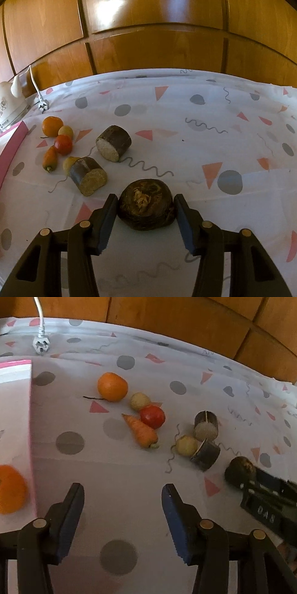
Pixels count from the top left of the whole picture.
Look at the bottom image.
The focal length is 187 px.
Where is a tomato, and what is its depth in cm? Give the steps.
Position in the image: (152, 416)
Opposite edges: (143, 407), (161, 425)
Apparent span = √((161 − 143)² + (425 − 407)²) = 25 px
True span ≈ 3.1 cm
Distance from the camera = focal length × true span ÷ apparent span = 187 × 3.1 ÷ 25 = 23.2 cm
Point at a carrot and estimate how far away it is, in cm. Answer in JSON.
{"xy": [142, 434], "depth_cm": 20.4}
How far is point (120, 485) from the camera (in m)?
0.17
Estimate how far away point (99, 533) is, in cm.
13.9
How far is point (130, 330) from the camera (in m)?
0.38
